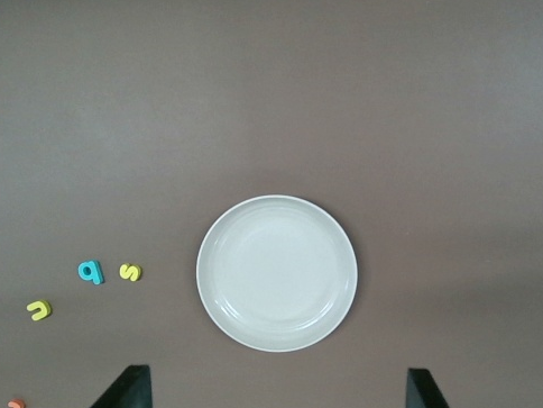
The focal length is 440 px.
<question>Along the approach direction, how far must the gripper still advance to reach the plate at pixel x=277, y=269?
1: 58 cm 2: 39 cm</question>
<answer>2</answer>
<question>does the gripper's pointing line pass within 2.7 cm of the plate
1: Yes 2: No</question>
<answer>2</answer>
